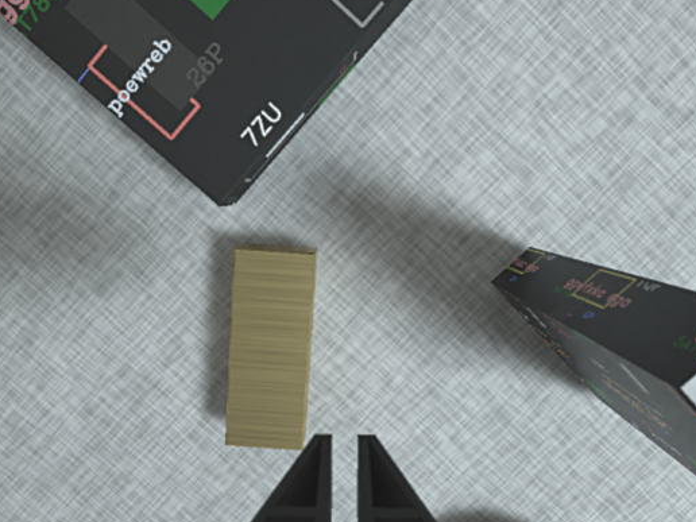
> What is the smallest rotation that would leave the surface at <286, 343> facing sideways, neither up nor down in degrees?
90 deg
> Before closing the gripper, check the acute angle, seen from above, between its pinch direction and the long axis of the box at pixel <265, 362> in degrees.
86 deg
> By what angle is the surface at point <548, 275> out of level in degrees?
90 deg
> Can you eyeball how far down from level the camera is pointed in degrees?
82 deg
